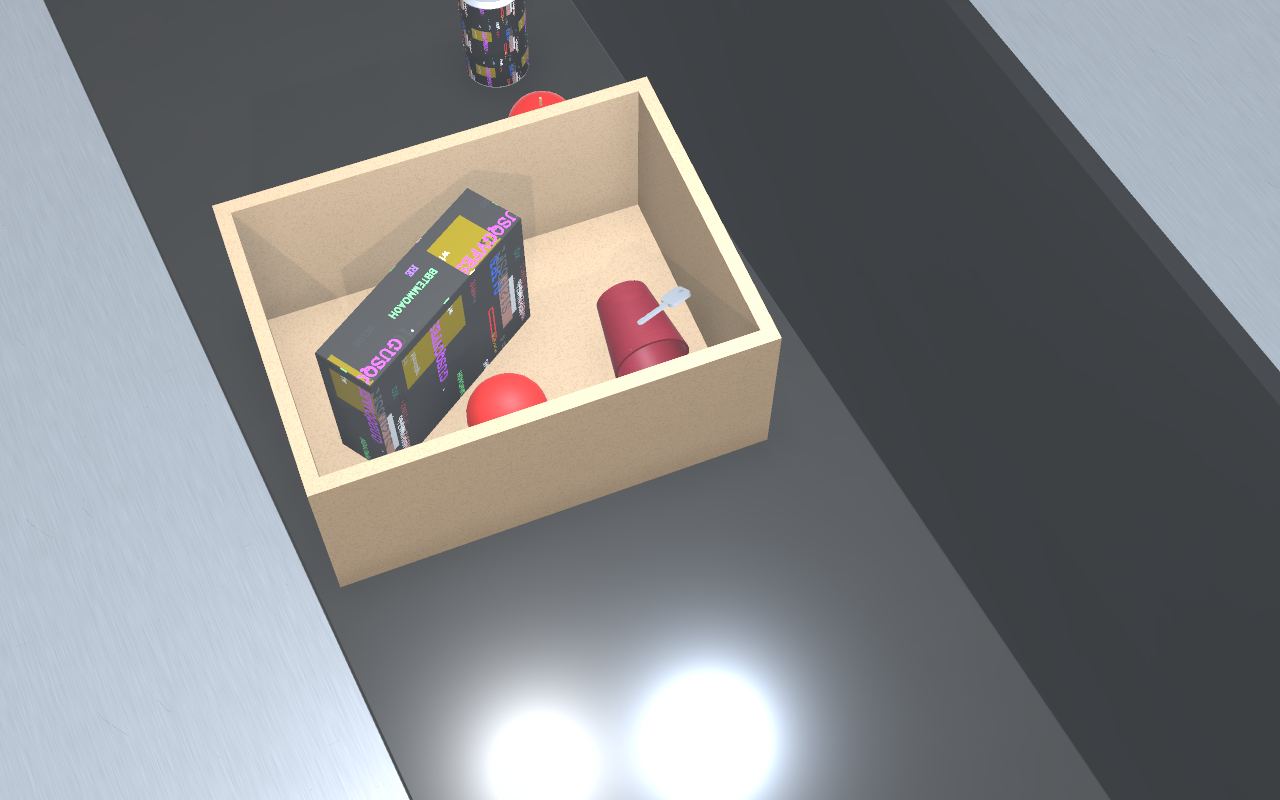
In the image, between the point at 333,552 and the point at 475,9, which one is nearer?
the point at 333,552

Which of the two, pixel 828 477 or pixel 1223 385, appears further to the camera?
pixel 828 477

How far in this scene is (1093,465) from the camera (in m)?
1.630

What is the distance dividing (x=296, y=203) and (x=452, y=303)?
170mm

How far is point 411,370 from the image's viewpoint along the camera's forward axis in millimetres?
1404

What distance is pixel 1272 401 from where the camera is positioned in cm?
131.7

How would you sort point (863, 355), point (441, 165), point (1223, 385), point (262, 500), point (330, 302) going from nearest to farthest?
point (1223, 385) → point (441, 165) → point (330, 302) → point (863, 355) → point (262, 500)

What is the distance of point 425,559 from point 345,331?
0.704 ft

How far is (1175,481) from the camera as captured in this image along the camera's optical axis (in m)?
1.501

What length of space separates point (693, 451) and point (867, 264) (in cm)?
54.7

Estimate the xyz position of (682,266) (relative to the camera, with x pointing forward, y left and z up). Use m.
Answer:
(1.548, -0.039, 0.124)

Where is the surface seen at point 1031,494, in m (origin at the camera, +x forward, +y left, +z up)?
(1.784, -0.418, -0.101)

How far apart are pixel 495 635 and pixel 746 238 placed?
3.256ft

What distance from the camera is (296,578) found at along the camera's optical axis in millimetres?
2136

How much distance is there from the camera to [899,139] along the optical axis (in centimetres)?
172.6

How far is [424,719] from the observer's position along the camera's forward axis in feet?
4.507

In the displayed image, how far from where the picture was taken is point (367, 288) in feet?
5.205
